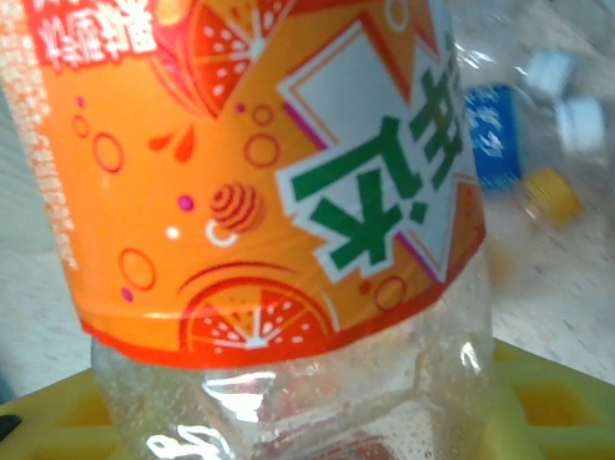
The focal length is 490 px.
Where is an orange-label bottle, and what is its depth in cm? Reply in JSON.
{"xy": [222, 51], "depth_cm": 4.8}
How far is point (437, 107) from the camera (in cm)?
6.0
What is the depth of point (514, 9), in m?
0.349
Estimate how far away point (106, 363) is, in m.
0.060
